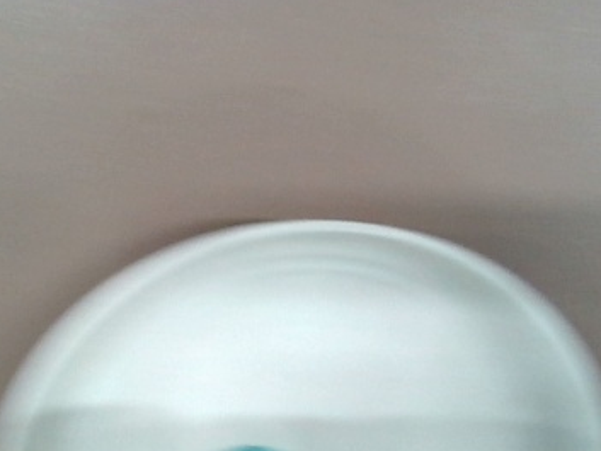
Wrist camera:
- How far is it from the spot at pixel (x=445, y=55) over to the spot at pixel (x=315, y=438)? (in metres) No need to be exact.
- Around 0.13 m, point to point.
- Distance of the spot at pixel (x=77, y=220) from the lens? (in metres) No need to be exact.
- Maybe 0.20 m.
- Guess how far the spot at pixel (x=542, y=208) is from the lens. (in metres) No need to be exact.
- I'd estimate 0.22 m.
- Give me the range from the camera to the spot at pixel (x=560, y=106). (in metres) No need to be exact.
- Estimated at 0.21 m.
- Estimate depth: the spot at pixel (x=445, y=55). (in metres) No need to be exact.
- Depth: 0.20 m.
